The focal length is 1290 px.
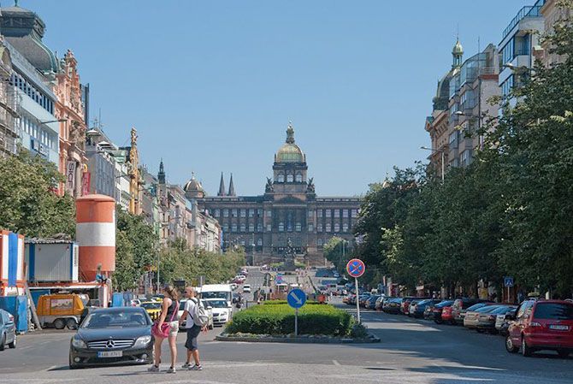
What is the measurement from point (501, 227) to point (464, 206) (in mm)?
12929

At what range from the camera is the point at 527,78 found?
43844 millimetres

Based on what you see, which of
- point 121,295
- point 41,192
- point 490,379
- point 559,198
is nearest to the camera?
point 490,379

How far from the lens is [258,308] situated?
1768 inches

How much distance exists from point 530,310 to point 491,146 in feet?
46.0

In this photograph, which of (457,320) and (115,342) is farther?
(457,320)

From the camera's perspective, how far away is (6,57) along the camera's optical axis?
262 feet

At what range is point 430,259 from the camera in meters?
79.6

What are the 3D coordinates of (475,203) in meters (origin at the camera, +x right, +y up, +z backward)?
(9.92, -0.58, -67.50)

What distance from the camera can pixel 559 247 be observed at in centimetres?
4019

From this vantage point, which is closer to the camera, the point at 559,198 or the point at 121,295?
the point at 559,198

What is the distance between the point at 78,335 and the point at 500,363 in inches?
365

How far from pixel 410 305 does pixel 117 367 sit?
54.5 metres

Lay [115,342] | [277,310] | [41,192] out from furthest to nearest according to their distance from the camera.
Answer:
1. [41,192]
2. [277,310]
3. [115,342]

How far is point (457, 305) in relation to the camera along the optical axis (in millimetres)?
62438

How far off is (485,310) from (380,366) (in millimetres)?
26475

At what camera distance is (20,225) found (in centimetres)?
5738

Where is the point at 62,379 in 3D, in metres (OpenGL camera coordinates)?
(-3.95, -3.30, -22.70)

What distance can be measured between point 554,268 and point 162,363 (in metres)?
18.3

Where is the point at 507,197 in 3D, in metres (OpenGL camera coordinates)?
(7.24, -0.17, -42.25)

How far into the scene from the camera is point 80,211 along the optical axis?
63750 millimetres

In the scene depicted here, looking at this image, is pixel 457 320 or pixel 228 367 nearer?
pixel 228 367

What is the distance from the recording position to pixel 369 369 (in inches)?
972
